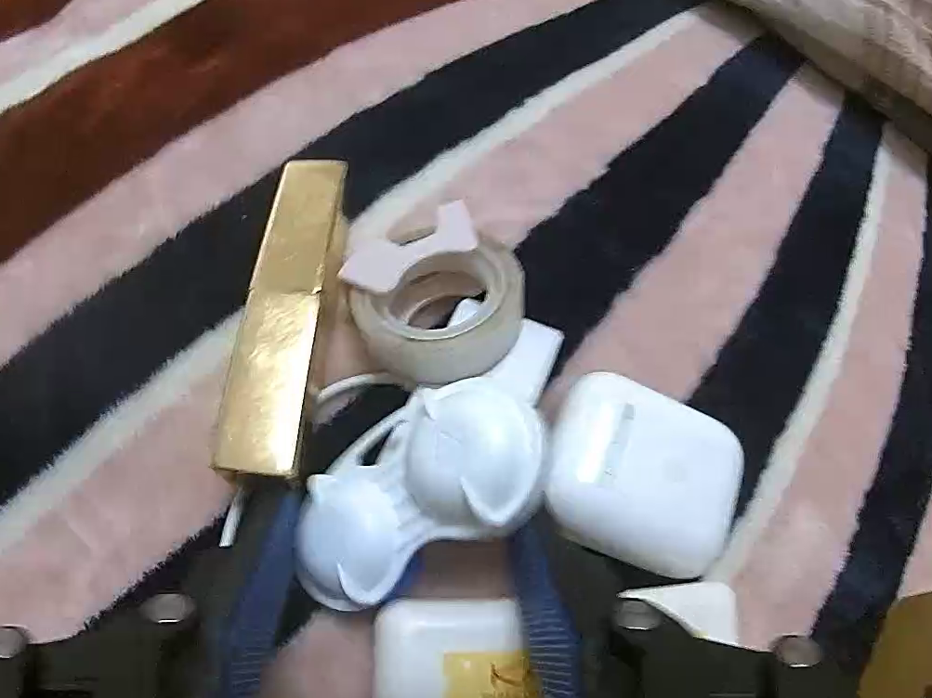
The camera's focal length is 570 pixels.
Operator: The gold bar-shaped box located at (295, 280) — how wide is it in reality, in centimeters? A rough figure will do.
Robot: The gold bar-shaped box located at (295, 280) measures 2 centimeters across.
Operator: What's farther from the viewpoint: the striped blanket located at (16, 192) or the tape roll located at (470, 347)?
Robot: From the camera's viewpoint, the farther of the striped blanket located at (16, 192) and the tape roll located at (470, 347) is the striped blanket.
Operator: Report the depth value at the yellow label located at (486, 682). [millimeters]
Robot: Looking through the camera, the yellow label located at (486, 682) is about 97 millimeters away.
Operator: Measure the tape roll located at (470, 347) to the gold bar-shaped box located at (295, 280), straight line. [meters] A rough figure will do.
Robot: The direct distance between the tape roll located at (470, 347) and the gold bar-shaped box located at (295, 280) works out to 0.04 meters.
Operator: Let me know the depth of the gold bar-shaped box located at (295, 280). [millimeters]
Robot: The z-distance from the camera to the gold bar-shaped box located at (295, 280) is 130 millimeters.
